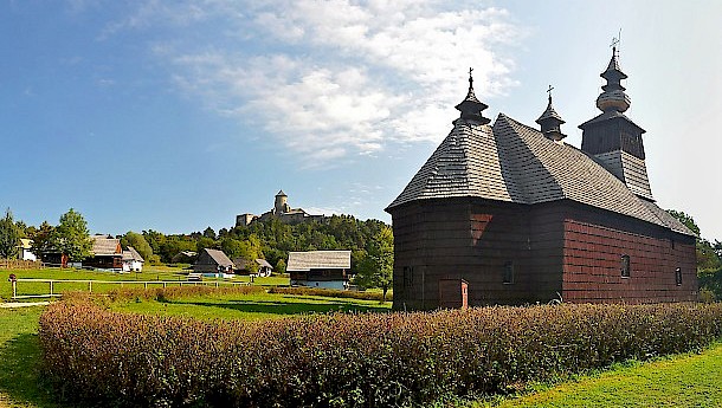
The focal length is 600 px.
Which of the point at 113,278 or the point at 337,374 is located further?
the point at 113,278

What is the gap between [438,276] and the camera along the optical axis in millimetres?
22906

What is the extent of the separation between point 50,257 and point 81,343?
7044cm

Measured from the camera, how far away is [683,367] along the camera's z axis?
47.5 feet

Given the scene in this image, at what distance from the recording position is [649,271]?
30031 mm

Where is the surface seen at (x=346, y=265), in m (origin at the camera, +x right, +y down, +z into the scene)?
(-1.91, 7.95, 77.19)

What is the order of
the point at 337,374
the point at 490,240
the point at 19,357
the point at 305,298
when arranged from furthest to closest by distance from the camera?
1. the point at 305,298
2. the point at 490,240
3. the point at 19,357
4. the point at 337,374

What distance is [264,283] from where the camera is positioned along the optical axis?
239 feet

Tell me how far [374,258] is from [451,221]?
30297 millimetres

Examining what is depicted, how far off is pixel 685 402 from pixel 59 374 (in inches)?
461

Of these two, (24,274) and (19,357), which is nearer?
(19,357)

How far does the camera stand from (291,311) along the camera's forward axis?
97.6 feet

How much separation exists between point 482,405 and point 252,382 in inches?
168

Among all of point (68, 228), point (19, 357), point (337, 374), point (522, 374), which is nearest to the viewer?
point (337, 374)

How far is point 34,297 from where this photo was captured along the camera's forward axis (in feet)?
98.2

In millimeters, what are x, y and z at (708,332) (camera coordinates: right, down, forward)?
(11049, 4103, 19016)

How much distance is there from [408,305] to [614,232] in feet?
34.1

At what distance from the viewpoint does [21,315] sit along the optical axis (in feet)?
76.7

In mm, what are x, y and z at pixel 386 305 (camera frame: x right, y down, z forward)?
(1808, 7230, 42469)

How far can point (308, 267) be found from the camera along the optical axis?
7750 cm

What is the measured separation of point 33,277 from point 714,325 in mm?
45148

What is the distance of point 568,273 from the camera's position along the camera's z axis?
23.5m

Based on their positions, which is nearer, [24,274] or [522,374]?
[522,374]
